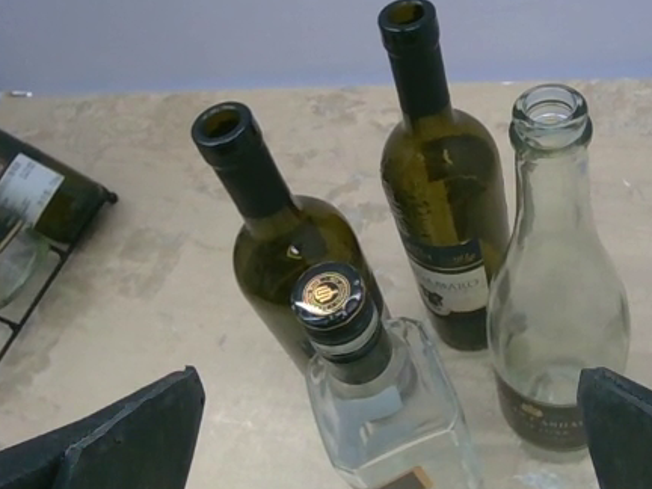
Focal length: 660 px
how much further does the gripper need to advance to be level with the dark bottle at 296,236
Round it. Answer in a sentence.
Along where the gripper points, the separation between its tips and the dark bottle at 296,236 is 7 in.
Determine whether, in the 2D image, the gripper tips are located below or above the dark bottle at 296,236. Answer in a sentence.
The gripper tips appear below the dark bottle at 296,236 in the 2D image.
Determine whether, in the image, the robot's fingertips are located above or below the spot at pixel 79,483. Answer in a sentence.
The robot's fingertips appear above the spot at pixel 79,483 in the image.
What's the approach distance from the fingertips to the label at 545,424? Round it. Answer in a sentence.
Moving straight along its axis, the tool tip reaches the level of the label at 545,424 after 5 in.
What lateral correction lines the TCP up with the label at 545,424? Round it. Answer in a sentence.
The side offset from the fingertips to the label at 545,424 works out to 4 in right.
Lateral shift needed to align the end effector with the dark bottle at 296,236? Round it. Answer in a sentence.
The sideways correction needed to align the end effector with the dark bottle at 296,236 is 2 in left.
